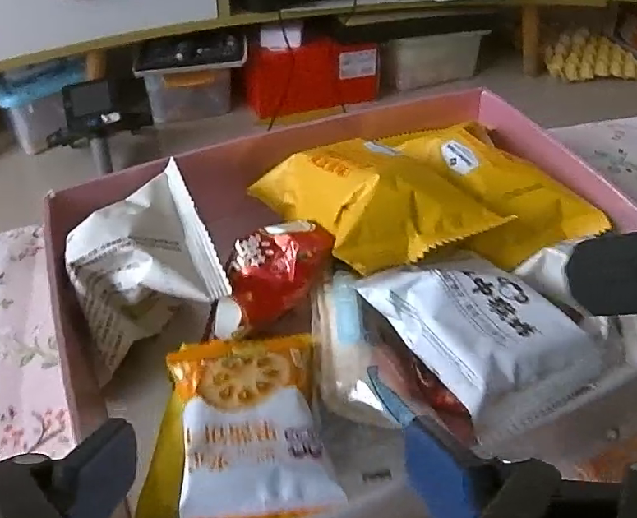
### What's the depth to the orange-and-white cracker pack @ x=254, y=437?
18.2 cm

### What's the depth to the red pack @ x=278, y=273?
23.7 cm

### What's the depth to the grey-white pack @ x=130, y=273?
23.2 cm

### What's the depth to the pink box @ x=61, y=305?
21.8 cm

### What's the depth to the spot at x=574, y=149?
38.9 cm

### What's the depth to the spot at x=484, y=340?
19.1 cm

